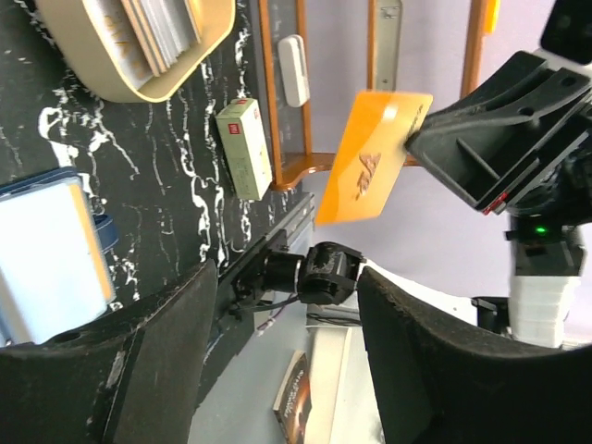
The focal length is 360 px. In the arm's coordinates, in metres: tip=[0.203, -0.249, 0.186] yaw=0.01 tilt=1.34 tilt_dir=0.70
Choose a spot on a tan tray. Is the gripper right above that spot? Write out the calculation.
Tan tray: pixel (70, 25)
Where the gripper would land: (12, 241)
Gap right in the image: about 0.043 m
Gap up in the image: about 0.119 m
Image right, in the arm's axes = (cos(yaw), sin(yaw)) = (cos(0.01), sin(0.01)) = (1.000, 0.010)
Image up, in the arm's axes = (-sin(yaw), cos(yaw)) = (-0.010, 1.000)
Move = gap right * image right + gap up * image up = 0.043 * (1.000, 0.010) + 0.119 * (-0.010, 1.000) = (0.042, 0.119) m
Target = tip + move = (0.203, -0.249) + (0.042, 0.119) = (0.245, -0.130) m
Length of the move = sqrt(0.042^2 + 0.119^2) = 0.126 m
Lined up (within 0.02 m)? 0.126 >= 0.02, so no
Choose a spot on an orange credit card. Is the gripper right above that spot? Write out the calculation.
Orange credit card: pixel (371, 156)
Where the gripper would land: (12, 241)
Gap right in the image: about 0.079 m
Gap up in the image: about 0.044 m
Image right, in the arm's axes = (cos(yaw), sin(yaw)) = (cos(0.01), sin(0.01)) = (1.000, 0.010)
Image up, in the arm's axes = (-sin(yaw), cos(yaw)) = (-0.010, 1.000)
Move = gap right * image right + gap up * image up = 0.079 * (1.000, 0.010) + 0.044 * (-0.010, 1.000) = (0.079, 0.045) m
Target = tip + move = (0.203, -0.249) + (0.079, 0.045) = (0.282, -0.204) m
Length of the move = sqrt(0.079^2 + 0.045^2) = 0.091 m
Lined up (within 0.02 m)? 0.091 >= 0.02, so no
